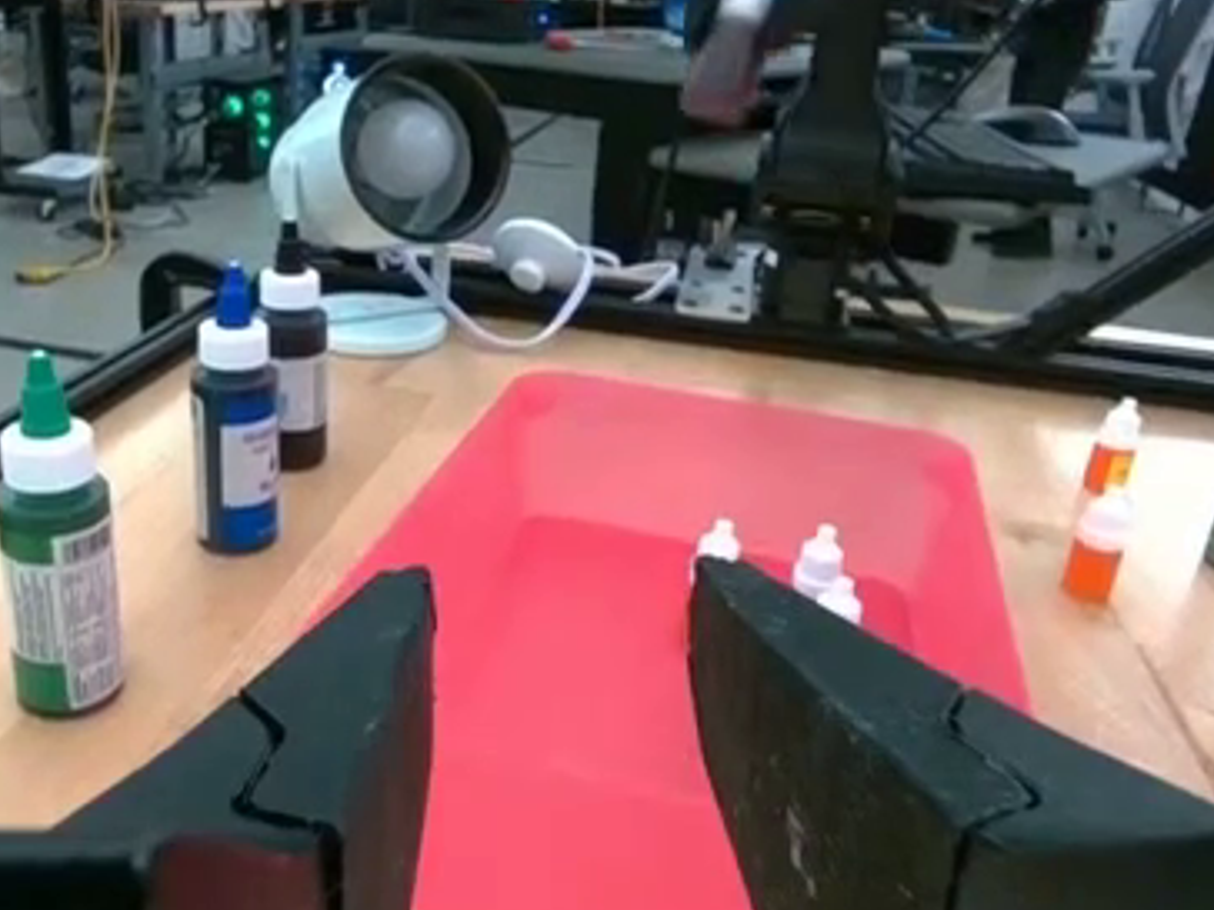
How much does the green-capped bottle measure along its longest side, in m? -> 0.117 metres or so.
Does the green-capped bottle measure less than 0.01 metres from side to side? -> no
Which is closer: the green-capped bottle, the red tray? -> The red tray, it seems.
